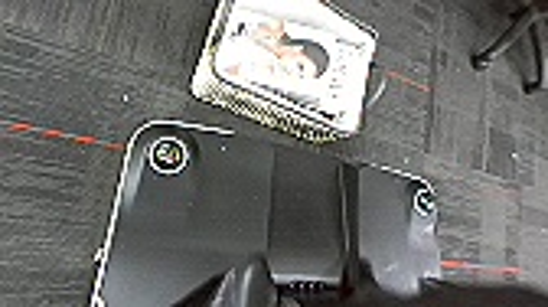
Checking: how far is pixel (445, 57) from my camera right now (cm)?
115
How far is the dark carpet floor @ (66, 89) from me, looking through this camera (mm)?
608
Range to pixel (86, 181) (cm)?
61
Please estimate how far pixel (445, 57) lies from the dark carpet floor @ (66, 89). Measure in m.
1.27
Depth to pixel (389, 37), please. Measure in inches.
40
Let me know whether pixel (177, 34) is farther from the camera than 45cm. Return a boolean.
True
